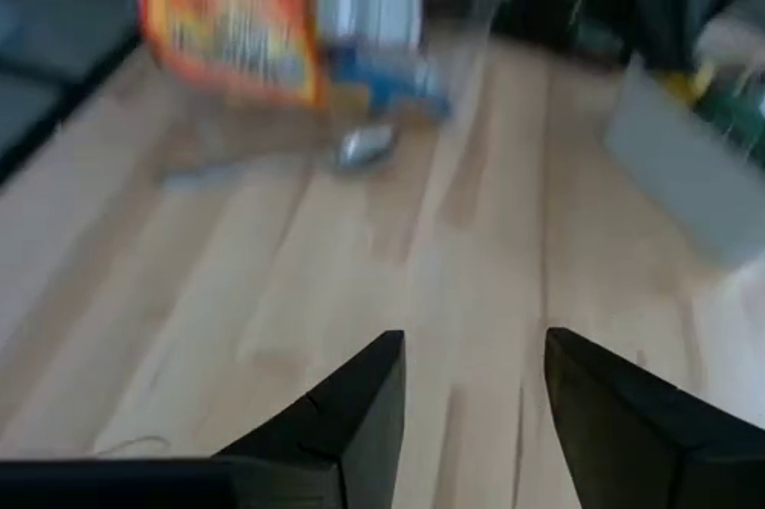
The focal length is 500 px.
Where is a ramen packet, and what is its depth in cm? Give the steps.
Location: (234, 45)
Endpoints: (155, 54), (317, 54)
Size in pixels = 317 - 155 = 162 px
True size ≈ 10.8 cm
Depth = focal length · true size / size in pixels = 500 · 10.8 / 162 = 33.3 cm
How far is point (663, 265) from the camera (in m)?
0.406
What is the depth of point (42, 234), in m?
0.320
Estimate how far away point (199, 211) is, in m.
0.352
